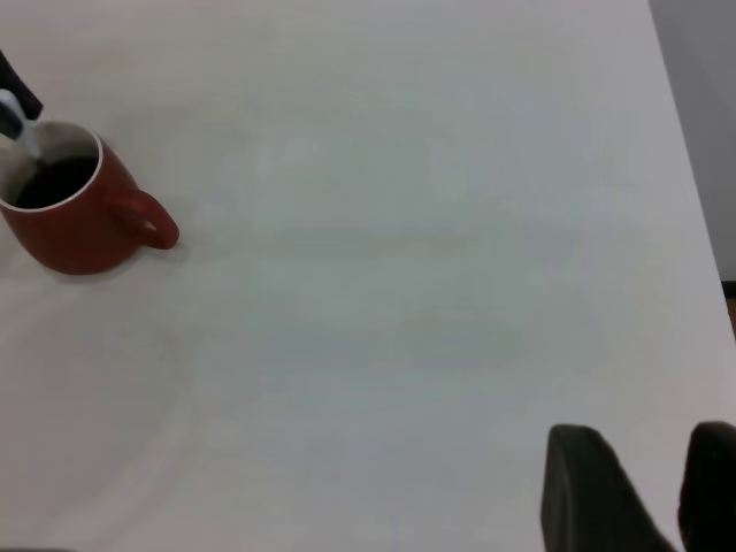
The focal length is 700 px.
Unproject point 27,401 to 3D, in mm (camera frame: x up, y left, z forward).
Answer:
(-85, 238, 501)

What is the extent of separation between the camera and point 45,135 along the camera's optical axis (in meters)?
0.539

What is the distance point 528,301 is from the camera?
530 millimetres

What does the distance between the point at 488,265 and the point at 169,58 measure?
368 millimetres

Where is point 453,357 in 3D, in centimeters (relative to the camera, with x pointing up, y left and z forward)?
(-5.5, -6.7, 51.0)

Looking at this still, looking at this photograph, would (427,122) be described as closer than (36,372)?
No

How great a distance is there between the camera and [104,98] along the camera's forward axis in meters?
0.648

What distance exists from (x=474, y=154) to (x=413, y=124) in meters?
0.062

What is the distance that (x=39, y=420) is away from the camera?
1.622ft

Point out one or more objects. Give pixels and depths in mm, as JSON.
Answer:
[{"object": "coffee", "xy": [51, 179], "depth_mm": 555}]

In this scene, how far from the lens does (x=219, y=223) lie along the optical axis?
0.575 m

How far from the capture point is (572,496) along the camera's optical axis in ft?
0.316

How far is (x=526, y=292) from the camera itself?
534 mm

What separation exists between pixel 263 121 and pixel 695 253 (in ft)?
1.236

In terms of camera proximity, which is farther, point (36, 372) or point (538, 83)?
point (538, 83)

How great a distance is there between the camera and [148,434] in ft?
1.596

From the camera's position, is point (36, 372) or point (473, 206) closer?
point (36, 372)

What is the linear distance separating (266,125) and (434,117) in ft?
0.493
